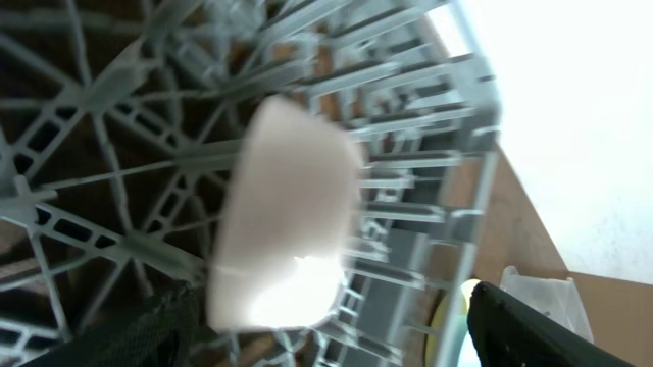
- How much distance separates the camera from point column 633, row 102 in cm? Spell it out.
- forty-three centimetres
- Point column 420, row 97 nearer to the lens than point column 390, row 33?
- nope
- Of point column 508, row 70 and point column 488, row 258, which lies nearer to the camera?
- point column 508, row 70
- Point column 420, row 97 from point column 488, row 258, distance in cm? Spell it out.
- thirty-five centimetres
